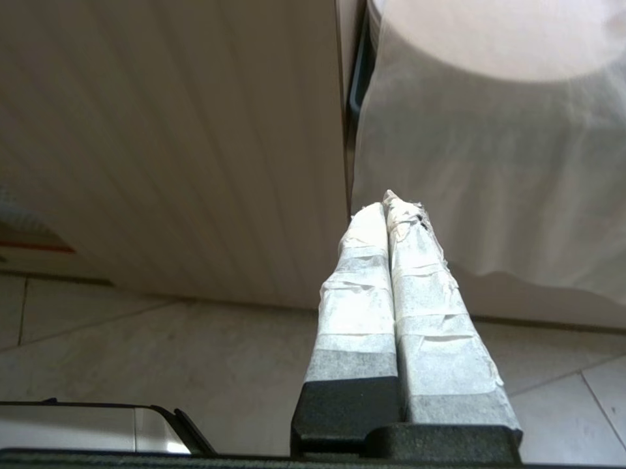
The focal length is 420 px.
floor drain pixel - No floor drain visible
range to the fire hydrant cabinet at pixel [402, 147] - No fire hydrant cabinet visible
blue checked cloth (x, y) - No blue checked cloth in view
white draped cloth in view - YES
